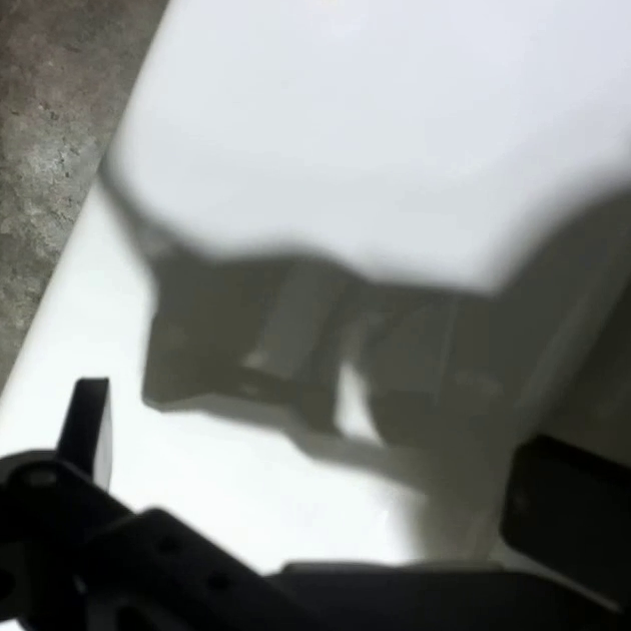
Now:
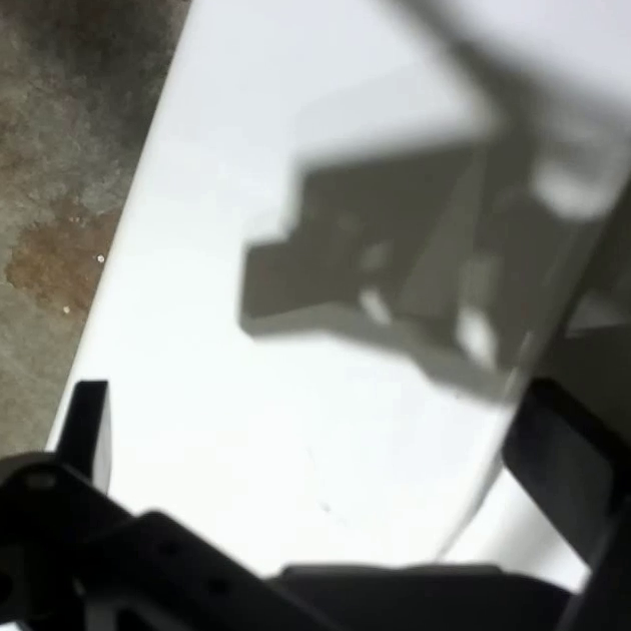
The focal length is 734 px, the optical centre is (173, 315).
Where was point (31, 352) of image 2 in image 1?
out of view
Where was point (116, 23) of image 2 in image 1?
out of view
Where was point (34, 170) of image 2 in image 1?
out of view
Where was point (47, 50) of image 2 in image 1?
out of view
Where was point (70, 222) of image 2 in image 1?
out of view
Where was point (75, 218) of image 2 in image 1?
out of view
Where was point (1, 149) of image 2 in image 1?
out of view
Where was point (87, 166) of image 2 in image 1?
out of view
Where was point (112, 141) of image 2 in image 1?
out of view
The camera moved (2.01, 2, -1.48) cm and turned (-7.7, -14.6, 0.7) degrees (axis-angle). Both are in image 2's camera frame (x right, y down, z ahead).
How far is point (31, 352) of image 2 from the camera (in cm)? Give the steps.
Same point in image 1: out of view, so can't triangulate
Depth by eye ≈ 132.0 cm
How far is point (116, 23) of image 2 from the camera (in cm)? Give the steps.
Same point in image 1: out of view, so can't triangulate
Depth by eye ≈ 104.2 cm
